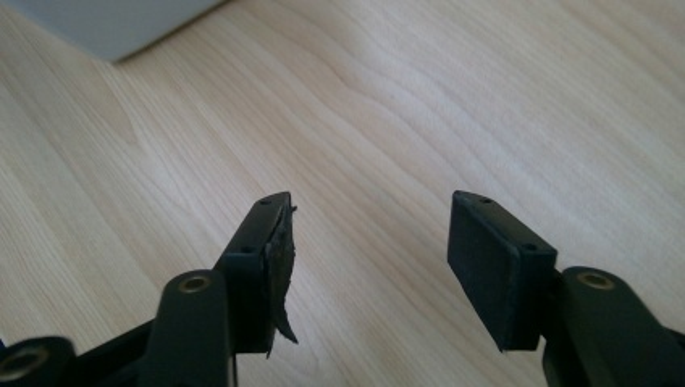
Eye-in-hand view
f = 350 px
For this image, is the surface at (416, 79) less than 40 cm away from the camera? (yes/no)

Yes

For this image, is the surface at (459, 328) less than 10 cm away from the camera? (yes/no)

No

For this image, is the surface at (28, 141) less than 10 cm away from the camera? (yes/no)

No

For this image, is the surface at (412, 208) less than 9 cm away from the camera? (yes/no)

No

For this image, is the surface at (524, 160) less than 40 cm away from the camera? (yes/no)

Yes

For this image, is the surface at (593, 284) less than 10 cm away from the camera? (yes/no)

Yes

